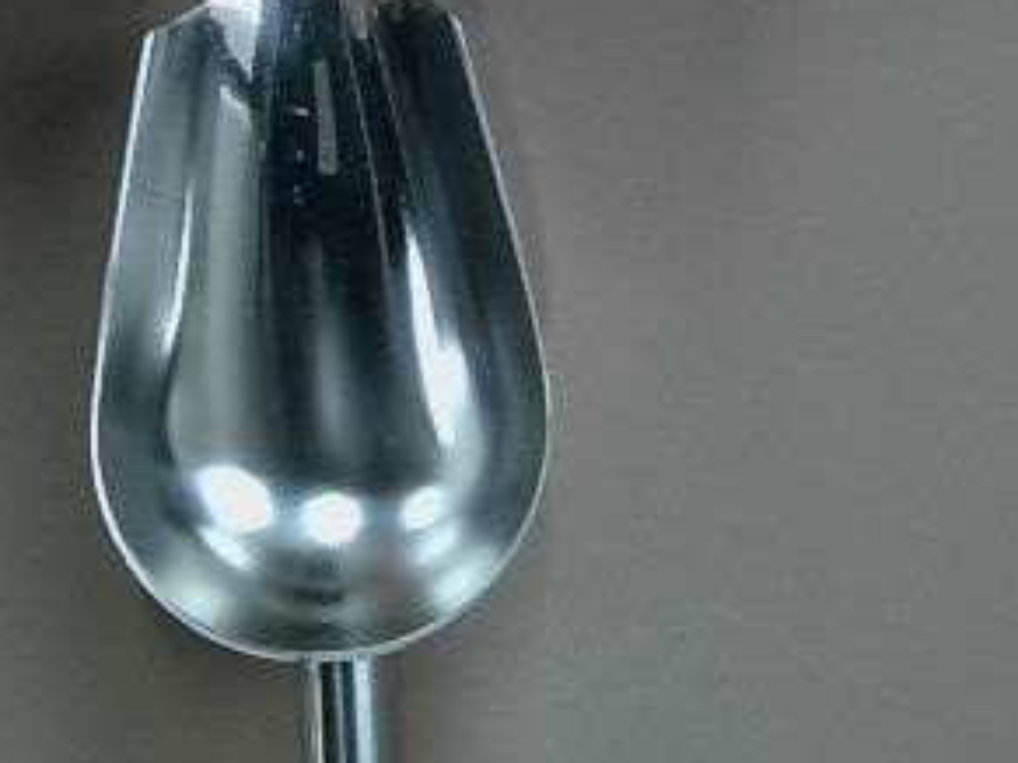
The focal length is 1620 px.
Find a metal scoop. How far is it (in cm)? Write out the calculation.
Position in the image: (323, 411)
Edge pixels: (111, 520), (508, 556)
Size in the image = √((508 - 111)² + (556 - 520)²) = 399 px
Real size ≈ 8.3 cm
Distance from the camera = focal length · real size / size in the image = 1620 · 8.3 / 399 = 33.7 cm
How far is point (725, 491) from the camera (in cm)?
37.9
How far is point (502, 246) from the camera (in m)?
0.35
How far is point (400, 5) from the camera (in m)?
0.36
